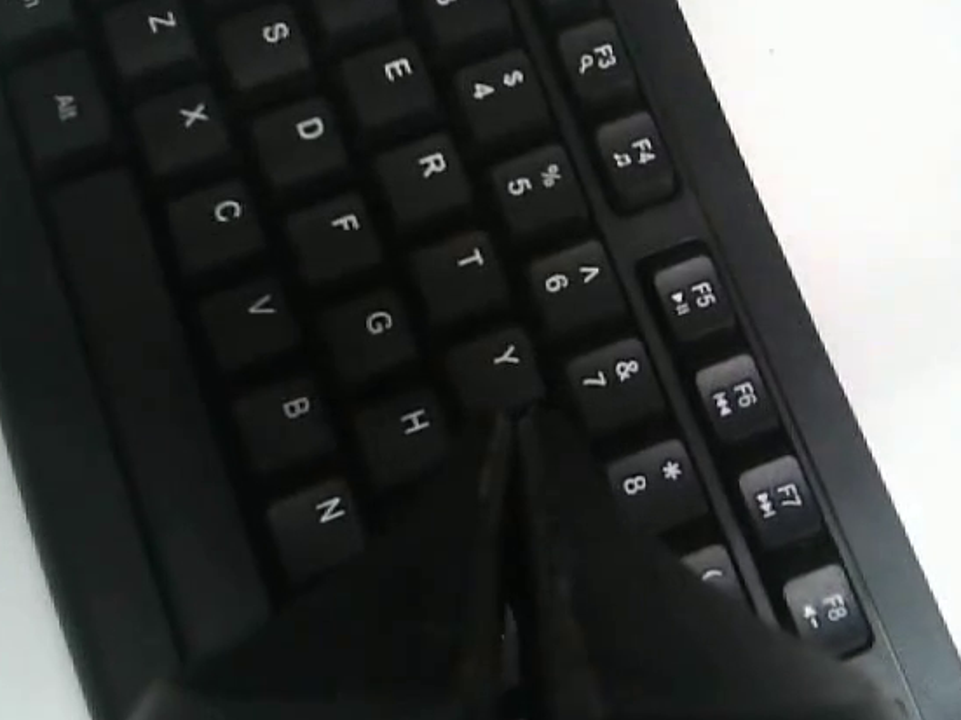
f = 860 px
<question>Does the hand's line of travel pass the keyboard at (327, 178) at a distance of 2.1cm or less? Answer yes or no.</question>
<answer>no</answer>
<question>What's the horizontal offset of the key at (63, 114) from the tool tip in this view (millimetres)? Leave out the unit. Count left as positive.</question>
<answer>+82</answer>
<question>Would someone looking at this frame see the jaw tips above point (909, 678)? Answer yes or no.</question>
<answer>yes</answer>
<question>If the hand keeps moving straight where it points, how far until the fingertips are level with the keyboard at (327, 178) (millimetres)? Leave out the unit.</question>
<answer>55</answer>
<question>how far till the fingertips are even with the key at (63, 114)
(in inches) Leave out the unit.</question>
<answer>2.4</answer>
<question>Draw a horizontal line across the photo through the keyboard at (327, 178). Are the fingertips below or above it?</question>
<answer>below</answer>
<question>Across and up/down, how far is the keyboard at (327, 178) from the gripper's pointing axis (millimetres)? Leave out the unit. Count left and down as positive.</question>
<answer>[+33, -35]</answer>
